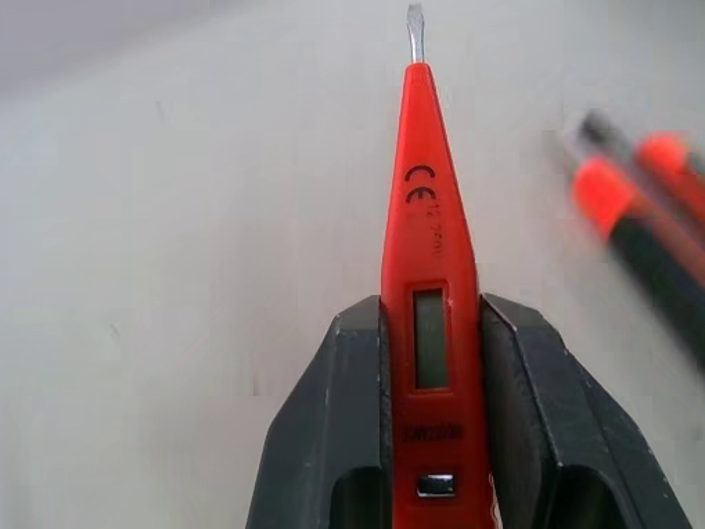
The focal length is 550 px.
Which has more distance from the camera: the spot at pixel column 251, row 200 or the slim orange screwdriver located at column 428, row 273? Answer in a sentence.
Between the slim orange screwdriver located at column 428, row 273 and the spot at pixel column 251, row 200, the one lying at greater depth is the spot at pixel column 251, row 200.

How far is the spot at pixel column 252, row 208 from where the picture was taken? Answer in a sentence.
The depth of the spot at pixel column 252, row 208 is 14.9 centimetres.

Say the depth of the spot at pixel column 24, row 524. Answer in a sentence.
The range from the camera to the spot at pixel column 24, row 524 is 11.2 centimetres.

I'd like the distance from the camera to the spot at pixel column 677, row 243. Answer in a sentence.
The picture puts the spot at pixel column 677, row 243 at a depth of 11.4 centimetres.

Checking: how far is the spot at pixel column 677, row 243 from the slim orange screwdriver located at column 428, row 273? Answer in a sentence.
The actual distance between the spot at pixel column 677, row 243 and the slim orange screwdriver located at column 428, row 273 is close to 6.3 centimetres.

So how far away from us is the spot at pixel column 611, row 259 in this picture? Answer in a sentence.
The camera is separated from the spot at pixel column 611, row 259 by 12.5 centimetres.

